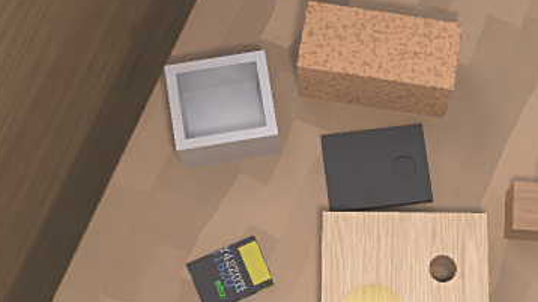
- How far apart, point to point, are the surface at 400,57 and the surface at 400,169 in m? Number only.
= 0.102
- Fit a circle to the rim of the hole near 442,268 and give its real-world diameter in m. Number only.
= 0.023
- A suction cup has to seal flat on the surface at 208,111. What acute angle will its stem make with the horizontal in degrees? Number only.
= 90
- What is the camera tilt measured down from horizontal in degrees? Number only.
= 73
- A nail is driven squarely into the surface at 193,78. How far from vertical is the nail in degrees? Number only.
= 89
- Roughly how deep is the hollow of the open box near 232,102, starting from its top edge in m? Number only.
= 0.046
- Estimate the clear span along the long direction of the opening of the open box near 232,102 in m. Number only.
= 0.068
